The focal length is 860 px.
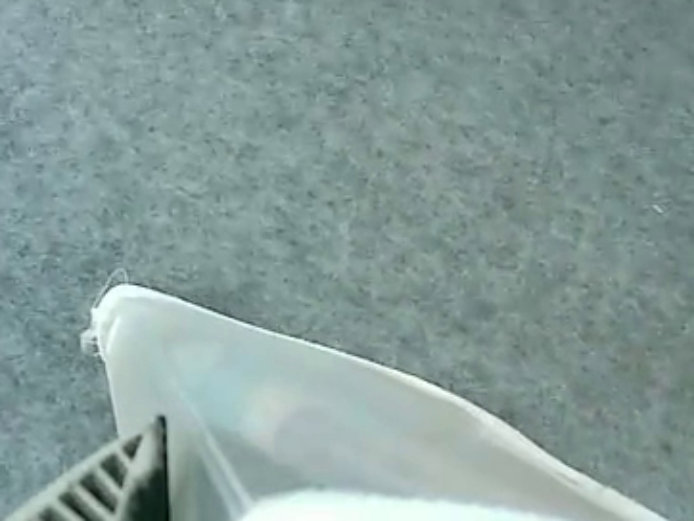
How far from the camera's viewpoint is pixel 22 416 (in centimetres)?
27.0

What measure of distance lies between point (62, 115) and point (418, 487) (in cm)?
19.1

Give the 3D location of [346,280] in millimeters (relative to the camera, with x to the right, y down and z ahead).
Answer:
(0, 7, 310)

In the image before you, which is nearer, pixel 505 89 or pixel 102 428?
pixel 102 428

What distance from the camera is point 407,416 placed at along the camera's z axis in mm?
282

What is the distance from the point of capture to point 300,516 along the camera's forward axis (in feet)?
0.329

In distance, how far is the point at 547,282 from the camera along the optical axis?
32.0 cm

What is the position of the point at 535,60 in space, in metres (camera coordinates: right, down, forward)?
(0.076, -0.080, 0.369)

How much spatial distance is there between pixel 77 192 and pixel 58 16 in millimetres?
83

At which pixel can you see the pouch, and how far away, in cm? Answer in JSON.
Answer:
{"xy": [372, 433], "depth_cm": 27.3}

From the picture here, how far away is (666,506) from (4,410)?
0.711ft

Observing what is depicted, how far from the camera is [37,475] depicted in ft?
0.859

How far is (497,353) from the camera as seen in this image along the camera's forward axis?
0.997 ft

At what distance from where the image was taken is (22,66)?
0.335m

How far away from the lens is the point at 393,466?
0.266m
